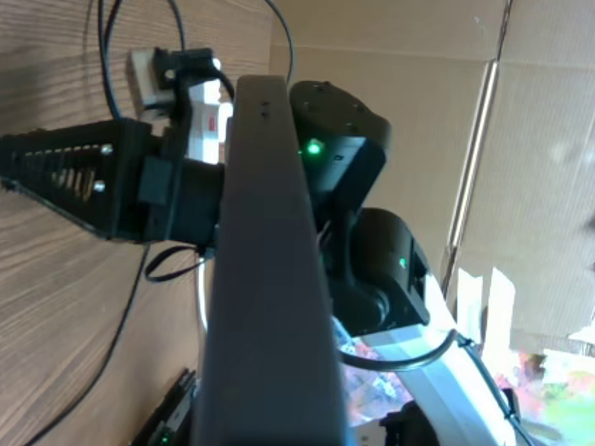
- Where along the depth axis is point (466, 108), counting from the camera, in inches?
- ~36 inches.
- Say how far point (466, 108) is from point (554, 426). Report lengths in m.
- ~0.76 metres.
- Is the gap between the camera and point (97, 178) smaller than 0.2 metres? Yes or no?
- No.
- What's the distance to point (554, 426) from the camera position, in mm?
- ~1096 millimetres.
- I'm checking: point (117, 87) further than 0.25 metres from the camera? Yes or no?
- Yes.
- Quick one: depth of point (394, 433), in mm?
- ~478 millimetres.
